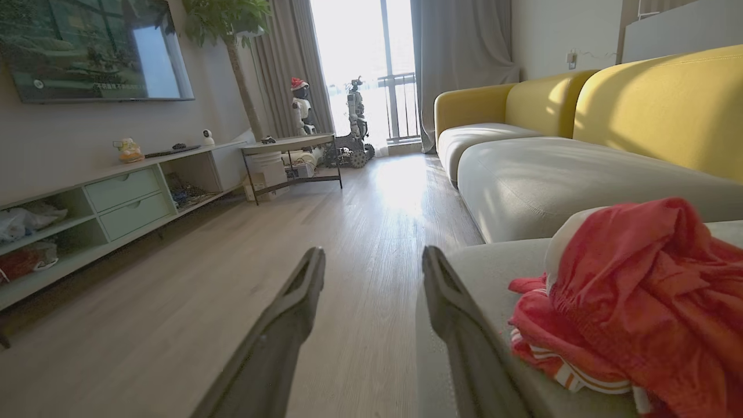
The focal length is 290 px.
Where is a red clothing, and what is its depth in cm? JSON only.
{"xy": [646, 292], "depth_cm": 19.8}
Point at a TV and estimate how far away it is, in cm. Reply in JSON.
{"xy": [91, 50], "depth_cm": 161.4}
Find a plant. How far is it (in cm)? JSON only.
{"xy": [217, 18], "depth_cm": 252.0}
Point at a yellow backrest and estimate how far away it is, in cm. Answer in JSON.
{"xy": [659, 111], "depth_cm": 91.4}
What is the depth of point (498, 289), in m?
0.40
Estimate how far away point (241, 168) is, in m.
2.36
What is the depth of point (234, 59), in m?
2.61
